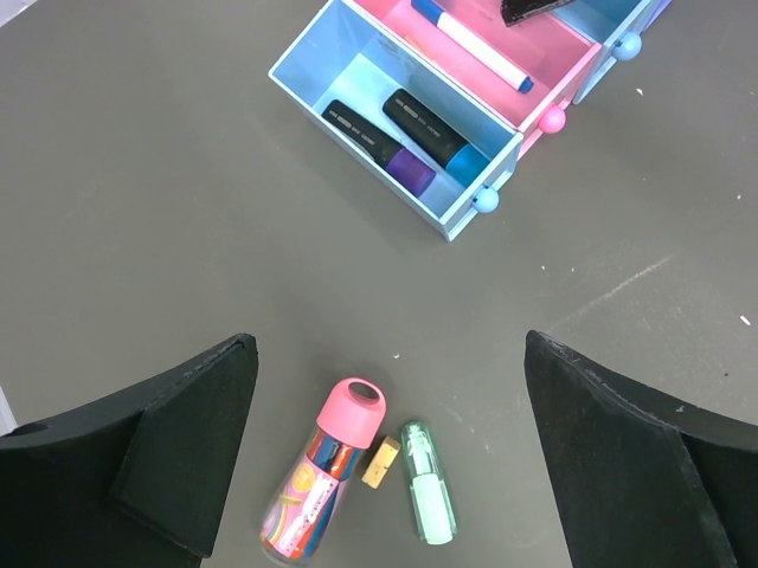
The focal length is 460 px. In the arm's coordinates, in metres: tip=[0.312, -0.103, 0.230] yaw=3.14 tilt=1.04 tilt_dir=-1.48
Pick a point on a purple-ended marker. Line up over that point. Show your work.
Purple-ended marker: at (387, 153)
Going straight down, the gripper lands at: (433, 354)
Offset right in the image: about -0.028 m
Offset up in the image: about 0.150 m
Image right, in the arm's axes = (cos(yaw), sin(yaw)) = (cos(3.14), sin(3.14)) = (-1.000, 0.002)
Image up, in the arm's axes = (-sin(yaw), cos(yaw)) = (-0.002, -1.000)
Move = offset right * image right + offset up * image up = -0.028 * (-1.000, 0.002) + 0.150 * (-0.002, -1.000) = (0.028, -0.150) m
Goal = tip + move = (0.312, -0.103) + (0.028, -0.150) = (0.340, -0.253) m
Length of the move = sqrt(0.028^2 + (-0.150)^2) = 0.153 m
Lined up to begin with (within 0.02 m)? 0.153 >= 0.02, so no
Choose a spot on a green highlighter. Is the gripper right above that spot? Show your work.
Green highlighter: at (435, 517)
Going straight down, the gripper lands at: (433, 354)
Offset right in the image: about 0.000 m
Offset up in the image: about -0.114 m
Image right, in the arm's axes = (cos(yaw), sin(yaw)) = (cos(3.14), sin(3.14)) = (-1.000, 0.002)
Image up, in the arm's axes = (-sin(yaw), cos(yaw)) = (-0.002, -1.000)
Move = offset right * image right + offset up * image up = 0.000 * (-1.000, 0.002) + (-0.114) * (-0.002, -1.000) = (0.000, 0.114) m
Goal = tip + move = (0.312, -0.103) + (0.000, 0.114) = (0.312, 0.011) m
Length of the move = sqrt(0.000^2 + 0.114^2) = 0.114 m
Lined up (within 0.02 m)? 0.114 >= 0.02, so no
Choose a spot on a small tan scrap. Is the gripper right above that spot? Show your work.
Small tan scrap: at (385, 456)
Going straight down, the gripper lands at: (433, 354)
Offset right in the image: about -0.034 m
Offset up in the image: about -0.072 m
Image right, in the arm's axes = (cos(yaw), sin(yaw)) = (cos(3.14), sin(3.14)) = (-1.000, 0.002)
Image up, in the arm's axes = (-sin(yaw), cos(yaw)) = (-0.002, -1.000)
Move = offset right * image right + offset up * image up = -0.034 * (-1.000, 0.002) + (-0.072) * (-0.002, -1.000) = (0.034, 0.072) m
Goal = tip + move = (0.312, -0.103) + (0.034, 0.072) = (0.346, -0.031) m
Length of the move = sqrt(0.034^2 + 0.072^2) = 0.080 m
Lined up (within 0.02 m)? 0.080 >= 0.02, so no
